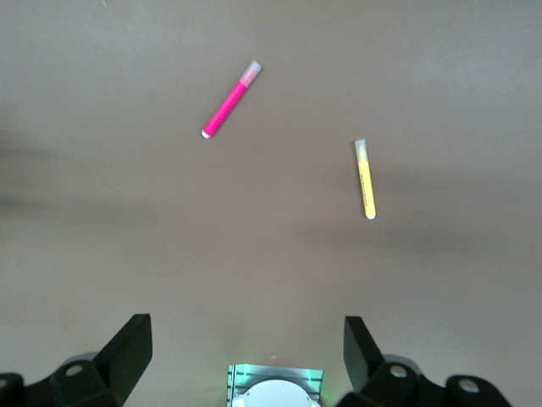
### Turn this picture upside down. Is the magenta-pink pen at (240, 88) then on the left or right of the yellow pen at (360, 144)?
right

### If this image were shown on a transparent display and viewed from its back, is the magenta-pink pen at (240, 88) to the right or left of the yellow pen at (360, 144)?
right

